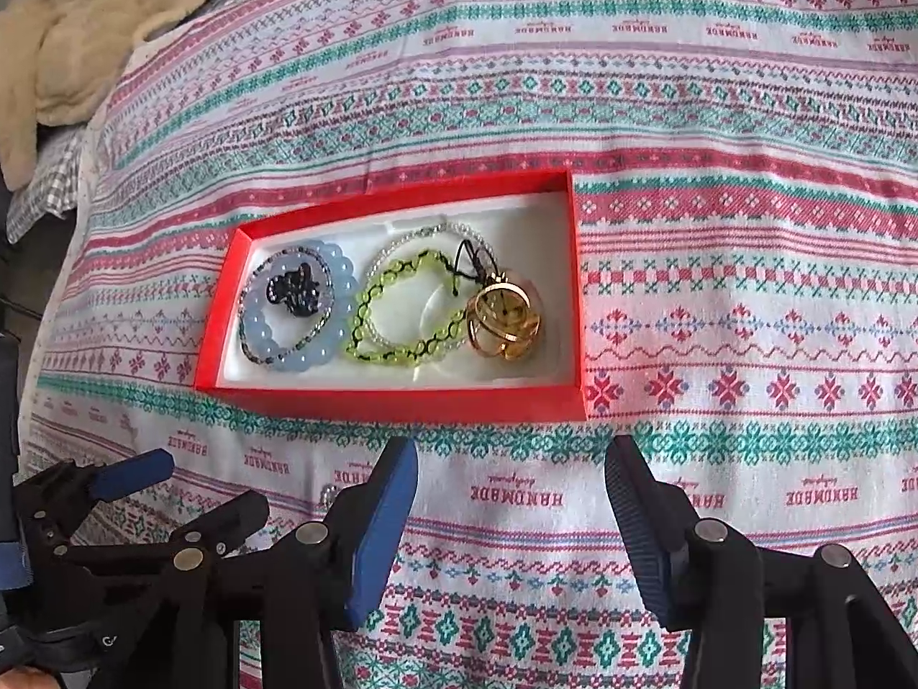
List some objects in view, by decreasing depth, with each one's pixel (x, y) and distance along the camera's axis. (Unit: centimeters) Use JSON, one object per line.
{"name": "light blue bead bracelet", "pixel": [316, 283], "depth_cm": 19.4}
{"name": "black hair claw", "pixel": [297, 289], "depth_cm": 18.3}
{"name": "yellow-green bead bracelet", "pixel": [436, 345], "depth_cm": 17.4}
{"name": "gold ring", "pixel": [515, 331], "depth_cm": 16.5}
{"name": "red box", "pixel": [565, 401], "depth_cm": 15.7}

